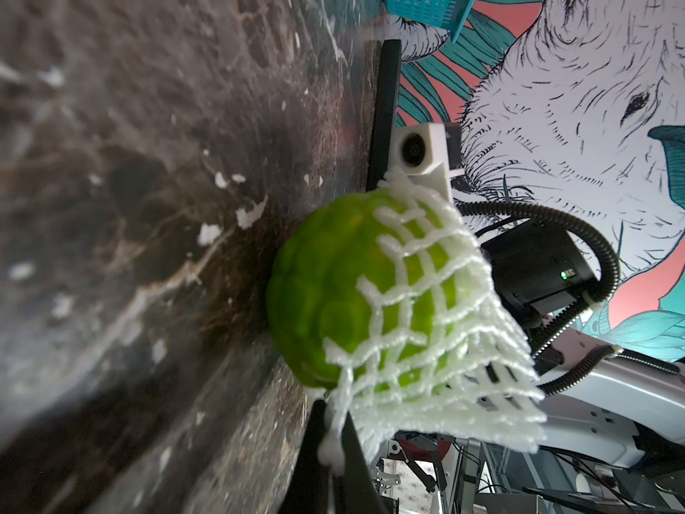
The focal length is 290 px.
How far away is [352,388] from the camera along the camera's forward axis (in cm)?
8.7

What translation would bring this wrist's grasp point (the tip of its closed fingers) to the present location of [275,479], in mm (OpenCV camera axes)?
(-29, 54, 46)

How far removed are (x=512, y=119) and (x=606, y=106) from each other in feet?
0.52

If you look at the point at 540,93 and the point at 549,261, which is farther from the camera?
the point at 540,93

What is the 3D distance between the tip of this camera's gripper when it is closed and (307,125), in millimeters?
116

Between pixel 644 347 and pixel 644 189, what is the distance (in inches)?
12.30

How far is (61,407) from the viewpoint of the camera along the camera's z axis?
0.04 metres

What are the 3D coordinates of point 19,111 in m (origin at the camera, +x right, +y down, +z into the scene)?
(-0.039, -0.016, 0.032)

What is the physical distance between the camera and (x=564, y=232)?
19.9cm

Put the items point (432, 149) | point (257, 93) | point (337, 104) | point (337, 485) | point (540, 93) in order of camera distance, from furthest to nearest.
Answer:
point (540, 93) > point (337, 104) > point (432, 149) > point (257, 93) > point (337, 485)

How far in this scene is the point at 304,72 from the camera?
12.5 centimetres

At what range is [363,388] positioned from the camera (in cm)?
8.9

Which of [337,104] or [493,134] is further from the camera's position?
[493,134]

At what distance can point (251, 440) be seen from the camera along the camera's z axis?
11.0 cm

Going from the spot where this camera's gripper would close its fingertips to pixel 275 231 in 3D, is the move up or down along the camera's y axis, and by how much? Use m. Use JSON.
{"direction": "up", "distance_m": 0.058}

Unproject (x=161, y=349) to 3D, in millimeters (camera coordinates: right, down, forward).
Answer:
(-38, 18, 59)

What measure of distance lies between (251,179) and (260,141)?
13 millimetres

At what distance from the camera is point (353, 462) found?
0.07 metres

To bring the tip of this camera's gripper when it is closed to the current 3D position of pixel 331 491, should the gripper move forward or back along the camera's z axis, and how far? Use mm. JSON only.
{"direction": "back", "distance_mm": 29}

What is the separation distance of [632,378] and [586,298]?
0.12m

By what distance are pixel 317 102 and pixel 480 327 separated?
123mm

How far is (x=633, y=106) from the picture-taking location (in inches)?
22.13

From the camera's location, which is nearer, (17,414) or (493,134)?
(17,414)

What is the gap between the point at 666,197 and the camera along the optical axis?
581 millimetres

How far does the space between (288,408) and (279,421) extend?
0.01 metres

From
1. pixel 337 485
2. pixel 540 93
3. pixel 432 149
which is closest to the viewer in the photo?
pixel 337 485

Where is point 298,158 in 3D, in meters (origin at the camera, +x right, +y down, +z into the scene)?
(-0.020, -0.042, 0.128)
